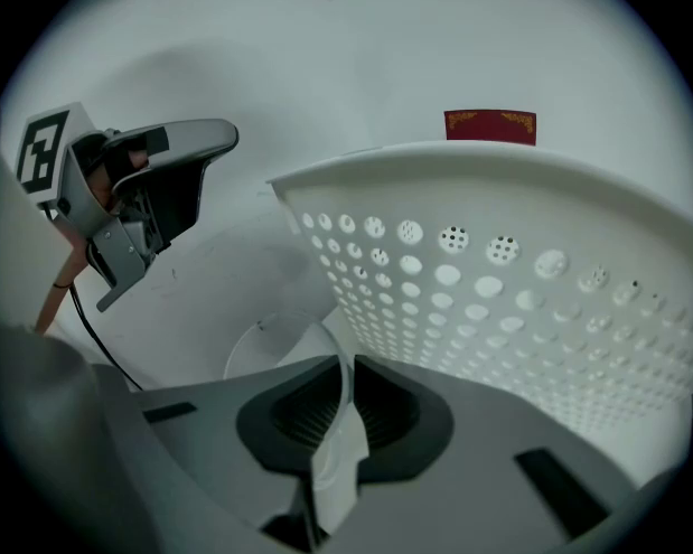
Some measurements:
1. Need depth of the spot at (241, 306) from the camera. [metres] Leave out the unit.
0.354
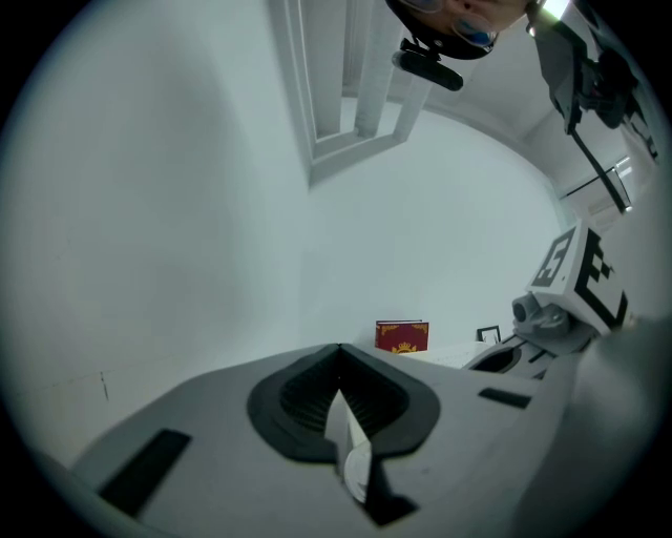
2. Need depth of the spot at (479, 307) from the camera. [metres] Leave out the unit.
0.582
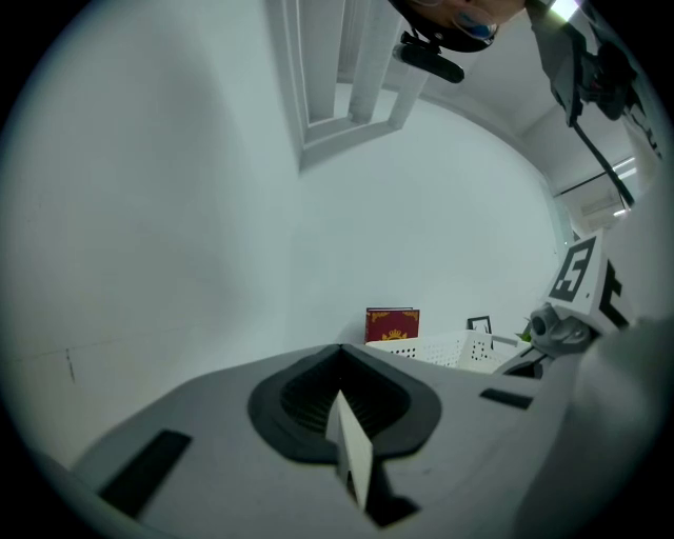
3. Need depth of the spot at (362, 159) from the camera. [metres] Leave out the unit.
0.680
